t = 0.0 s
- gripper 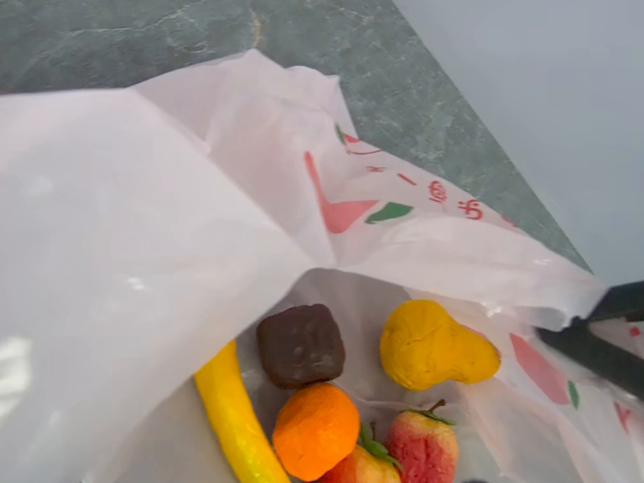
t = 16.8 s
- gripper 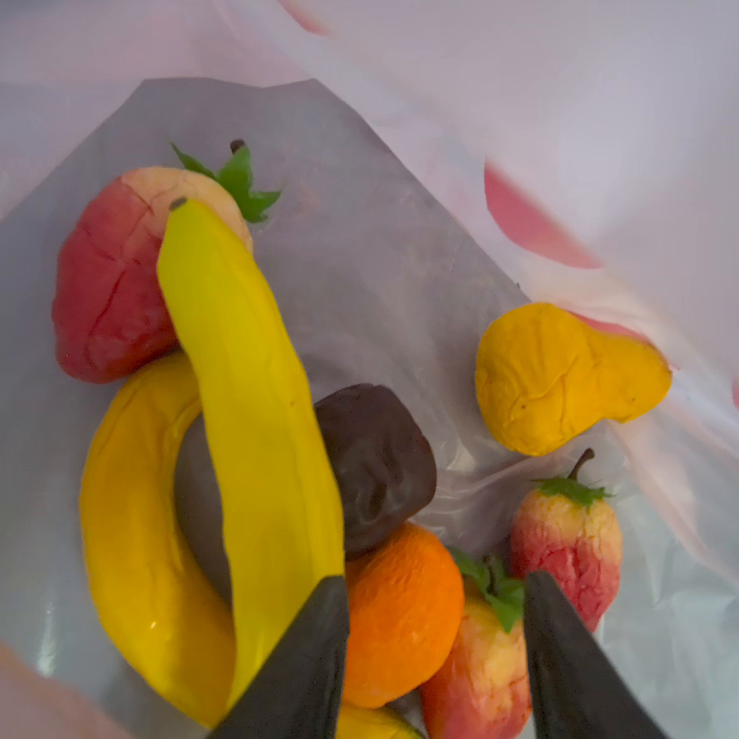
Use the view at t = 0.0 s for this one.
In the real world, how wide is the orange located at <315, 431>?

5.7 cm.

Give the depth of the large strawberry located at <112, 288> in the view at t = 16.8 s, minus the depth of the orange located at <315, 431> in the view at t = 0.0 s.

-15.1 cm.

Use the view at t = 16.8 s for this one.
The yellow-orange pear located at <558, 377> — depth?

17.0 cm.

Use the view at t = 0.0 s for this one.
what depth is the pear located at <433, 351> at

32.1 cm.

